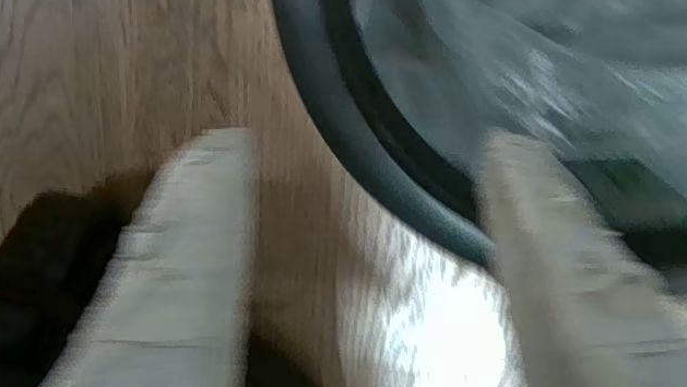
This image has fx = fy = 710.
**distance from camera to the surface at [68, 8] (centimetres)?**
Close to 54 cm.

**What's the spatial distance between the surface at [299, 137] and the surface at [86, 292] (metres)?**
I'd say 0.20 m.

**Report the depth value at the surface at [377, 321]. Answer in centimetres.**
62 cm.

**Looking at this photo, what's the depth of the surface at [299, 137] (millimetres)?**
About 559 mm from the camera.

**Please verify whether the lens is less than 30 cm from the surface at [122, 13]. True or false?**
False

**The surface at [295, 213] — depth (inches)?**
About 23 in from the camera.

